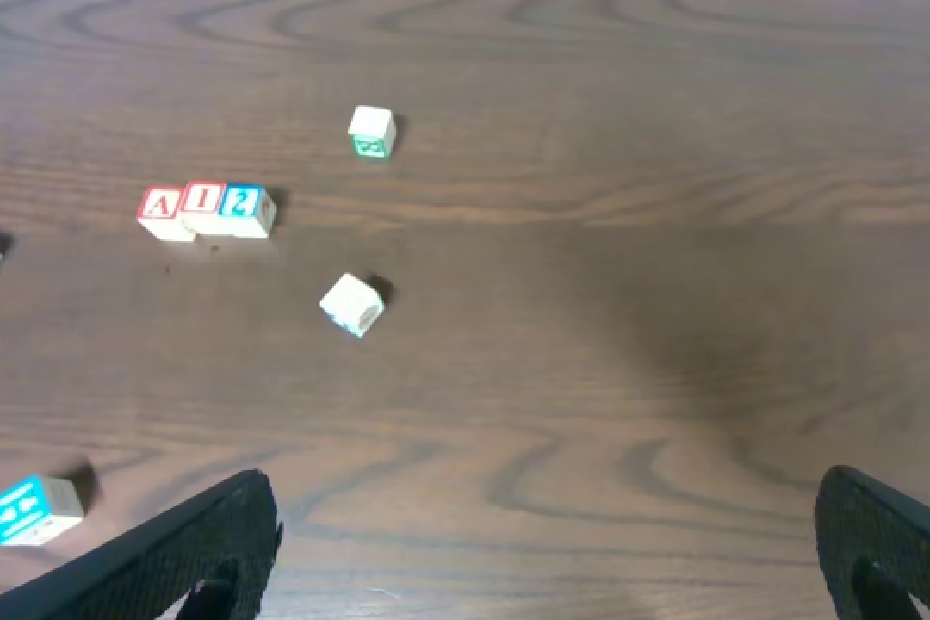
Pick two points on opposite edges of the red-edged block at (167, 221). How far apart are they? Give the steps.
True size: about 4.2 cm
Edges: (167, 186), (167, 240)
Apparent size = 240 - 186 = 54 px
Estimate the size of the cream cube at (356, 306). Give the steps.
True size: about 3.8 cm
Edges: (333, 286), (373, 322)
Apparent size = sqrt((373 - 333)^2 + (322 - 286)^2) = 54 px
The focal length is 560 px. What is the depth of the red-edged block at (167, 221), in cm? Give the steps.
Depth = focal length * true size / apparent size = 560 * 4.2 / 54 = 43.6 cm
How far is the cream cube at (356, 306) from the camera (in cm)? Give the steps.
Depth = focal length * true size / apparent size = 560 * 3.8 / 54 = 39.4 cm
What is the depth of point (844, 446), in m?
0.400
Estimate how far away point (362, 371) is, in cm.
41.3
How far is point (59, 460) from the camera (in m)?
0.381
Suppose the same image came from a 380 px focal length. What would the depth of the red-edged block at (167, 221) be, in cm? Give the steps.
Depth = focal length * true size / apparent size = 380 * 4.2 / 54 = 29.6 cm
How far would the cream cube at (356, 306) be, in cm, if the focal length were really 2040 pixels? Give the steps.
Depth = focal length * true size / apparent size = 2040 * 3.8 / 54 = 143.6 cm
